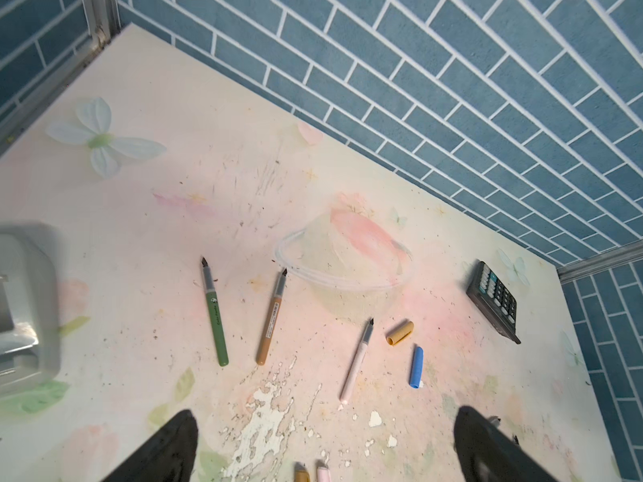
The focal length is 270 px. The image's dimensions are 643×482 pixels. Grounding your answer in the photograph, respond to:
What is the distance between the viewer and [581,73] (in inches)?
16.86

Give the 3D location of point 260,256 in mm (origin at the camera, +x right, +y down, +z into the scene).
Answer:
(-85, 22, 378)

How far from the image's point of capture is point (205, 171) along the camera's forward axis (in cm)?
39.9

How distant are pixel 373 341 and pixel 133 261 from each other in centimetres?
32.9

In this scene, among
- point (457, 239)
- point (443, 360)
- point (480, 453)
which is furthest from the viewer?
point (457, 239)

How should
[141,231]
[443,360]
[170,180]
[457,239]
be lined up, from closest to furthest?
1. [141,231]
2. [170,180]
3. [443,360]
4. [457,239]

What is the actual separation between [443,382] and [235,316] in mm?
345

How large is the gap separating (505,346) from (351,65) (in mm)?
575

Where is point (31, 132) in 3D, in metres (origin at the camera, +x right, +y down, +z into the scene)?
(-0.331, -0.115, 0.322)

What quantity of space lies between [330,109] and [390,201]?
0.203m

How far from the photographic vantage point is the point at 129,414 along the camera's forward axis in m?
0.246

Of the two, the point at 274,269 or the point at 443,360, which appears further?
the point at 443,360

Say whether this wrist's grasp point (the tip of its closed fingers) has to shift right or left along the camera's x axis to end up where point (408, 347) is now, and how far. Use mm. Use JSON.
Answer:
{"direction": "right", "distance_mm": 140}

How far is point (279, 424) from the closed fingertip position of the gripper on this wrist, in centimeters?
25.3

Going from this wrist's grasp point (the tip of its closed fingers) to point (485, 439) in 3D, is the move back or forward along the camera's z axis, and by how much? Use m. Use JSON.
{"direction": "back", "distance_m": 0.019}

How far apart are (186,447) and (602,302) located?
3.403 feet

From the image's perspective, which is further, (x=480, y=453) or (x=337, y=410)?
(x=337, y=410)

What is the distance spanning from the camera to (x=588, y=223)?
656 mm

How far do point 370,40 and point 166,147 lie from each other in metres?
0.340

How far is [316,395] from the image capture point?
0.327 metres

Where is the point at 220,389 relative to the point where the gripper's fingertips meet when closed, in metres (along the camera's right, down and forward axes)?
(-0.111, 0.095, 0.196)

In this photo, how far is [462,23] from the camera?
1.338ft

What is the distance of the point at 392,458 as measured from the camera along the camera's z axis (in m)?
0.333

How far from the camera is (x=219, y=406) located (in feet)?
0.915

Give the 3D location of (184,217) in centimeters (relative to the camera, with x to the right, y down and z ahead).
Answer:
(-17.8, -2.7, 35.5)

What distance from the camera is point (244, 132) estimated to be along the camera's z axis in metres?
0.464

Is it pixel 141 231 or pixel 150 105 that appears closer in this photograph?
pixel 141 231
